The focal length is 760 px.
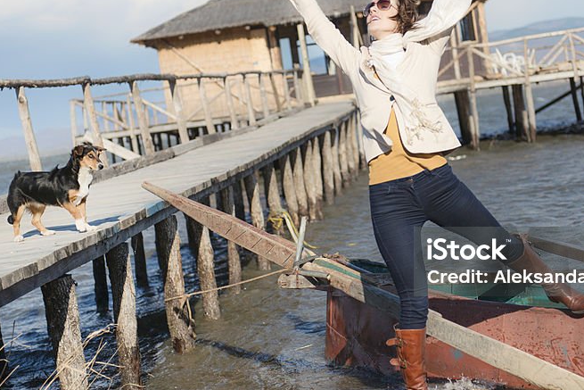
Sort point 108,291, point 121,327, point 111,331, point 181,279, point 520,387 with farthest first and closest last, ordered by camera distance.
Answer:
point 108,291 → point 111,331 → point 181,279 → point 121,327 → point 520,387

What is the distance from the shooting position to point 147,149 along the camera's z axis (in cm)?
1108

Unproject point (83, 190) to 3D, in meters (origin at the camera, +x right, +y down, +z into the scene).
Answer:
(-1.46, -0.03, 5.42)

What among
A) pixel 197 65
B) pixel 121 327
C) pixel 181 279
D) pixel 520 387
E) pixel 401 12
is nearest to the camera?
pixel 401 12

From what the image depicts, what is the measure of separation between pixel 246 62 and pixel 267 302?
16405 millimetres

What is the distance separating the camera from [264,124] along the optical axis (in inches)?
680

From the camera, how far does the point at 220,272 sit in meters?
10.9

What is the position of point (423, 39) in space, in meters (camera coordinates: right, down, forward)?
(0.61, -0.72, 3.47)

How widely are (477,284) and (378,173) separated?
6.47ft

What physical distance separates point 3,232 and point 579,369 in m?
4.43

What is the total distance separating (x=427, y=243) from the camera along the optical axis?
181 inches

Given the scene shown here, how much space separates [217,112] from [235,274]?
14.5 metres

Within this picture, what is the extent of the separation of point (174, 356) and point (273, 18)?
58.3ft

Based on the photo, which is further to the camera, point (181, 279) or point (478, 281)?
point (181, 279)

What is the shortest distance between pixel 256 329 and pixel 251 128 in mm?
8886

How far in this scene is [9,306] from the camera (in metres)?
11.2

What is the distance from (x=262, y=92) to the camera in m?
18.5

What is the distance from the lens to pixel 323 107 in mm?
22168

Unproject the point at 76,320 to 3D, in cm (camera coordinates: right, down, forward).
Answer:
(-148, 86, 533)

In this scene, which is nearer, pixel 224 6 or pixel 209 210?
pixel 209 210

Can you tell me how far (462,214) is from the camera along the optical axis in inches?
141

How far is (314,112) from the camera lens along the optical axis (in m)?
19.7

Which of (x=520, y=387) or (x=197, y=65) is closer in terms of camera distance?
(x=520, y=387)
